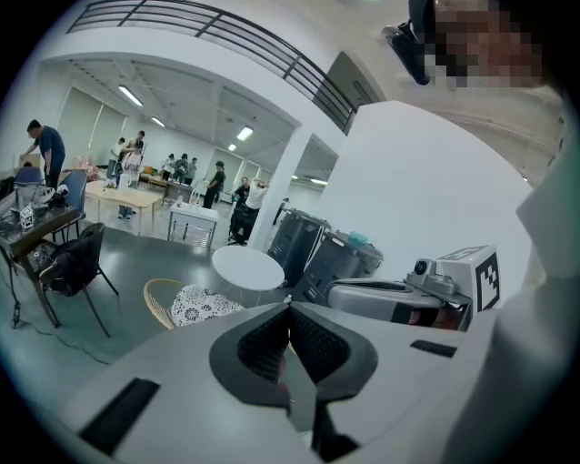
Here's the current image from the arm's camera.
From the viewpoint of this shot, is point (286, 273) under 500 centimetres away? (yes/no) yes
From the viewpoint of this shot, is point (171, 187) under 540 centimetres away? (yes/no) yes
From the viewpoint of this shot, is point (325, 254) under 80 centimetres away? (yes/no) no
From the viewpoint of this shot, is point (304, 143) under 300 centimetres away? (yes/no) yes
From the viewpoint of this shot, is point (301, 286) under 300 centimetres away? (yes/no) yes
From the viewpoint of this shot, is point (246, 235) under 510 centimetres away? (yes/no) yes
